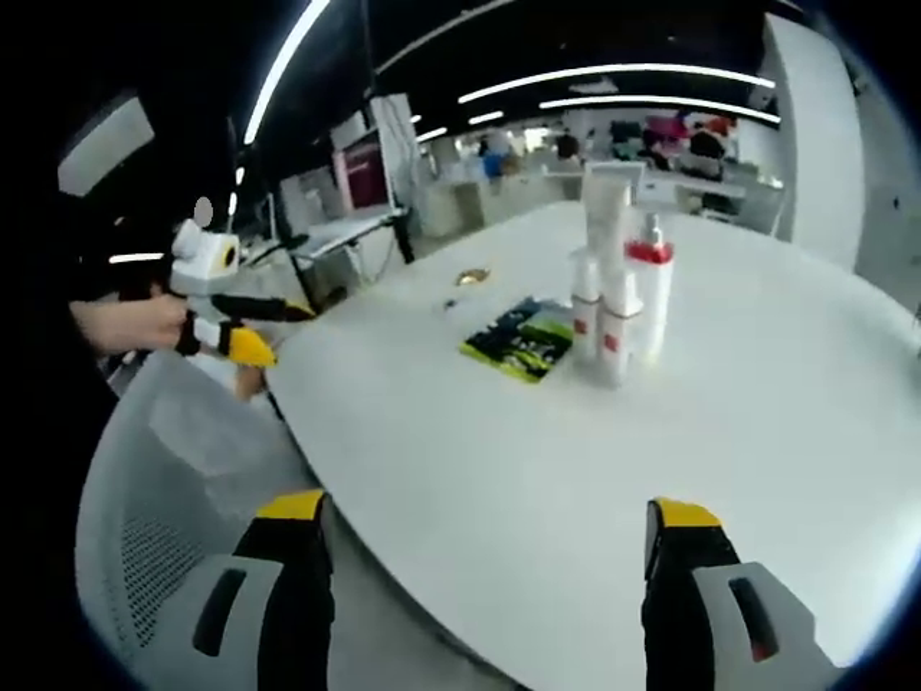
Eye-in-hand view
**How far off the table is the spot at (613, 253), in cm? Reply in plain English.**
It's 11.7 cm up.

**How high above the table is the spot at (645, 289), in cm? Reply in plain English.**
It's 9.1 cm up.

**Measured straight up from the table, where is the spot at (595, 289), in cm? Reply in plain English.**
Its height is 9.1 cm.

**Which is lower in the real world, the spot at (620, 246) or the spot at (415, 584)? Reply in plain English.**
The spot at (415, 584) is lower.

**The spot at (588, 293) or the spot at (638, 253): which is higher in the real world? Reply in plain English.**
The spot at (638, 253) is higher.

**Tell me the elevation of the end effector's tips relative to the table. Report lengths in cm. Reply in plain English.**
The tips are 8.8 cm up.

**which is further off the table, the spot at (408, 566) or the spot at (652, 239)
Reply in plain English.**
It's the spot at (652, 239).

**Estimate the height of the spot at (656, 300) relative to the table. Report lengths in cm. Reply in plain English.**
Its height is 8.1 cm.

